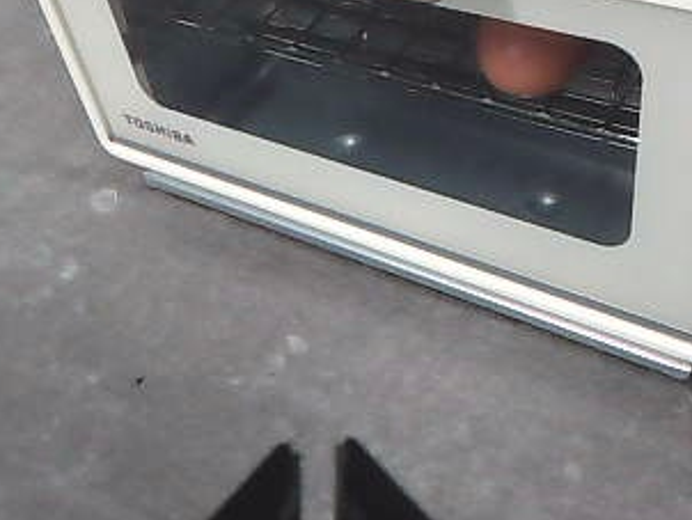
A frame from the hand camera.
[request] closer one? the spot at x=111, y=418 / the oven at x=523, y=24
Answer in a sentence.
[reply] The nearer one is the oven at x=523, y=24.
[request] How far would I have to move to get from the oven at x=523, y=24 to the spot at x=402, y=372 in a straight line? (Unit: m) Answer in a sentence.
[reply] That's roughly 0.166 meters.
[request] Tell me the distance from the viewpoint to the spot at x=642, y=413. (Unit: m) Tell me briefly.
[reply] Close to 0.396 meters.
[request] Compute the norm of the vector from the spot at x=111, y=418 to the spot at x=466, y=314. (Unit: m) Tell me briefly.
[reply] Around 0.154 meters.
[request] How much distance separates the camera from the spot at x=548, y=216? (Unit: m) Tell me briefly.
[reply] Maybe 0.371 meters.
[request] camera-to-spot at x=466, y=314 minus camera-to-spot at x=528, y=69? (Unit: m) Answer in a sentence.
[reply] The spot at x=466, y=314 is 0.105 meters farther back.
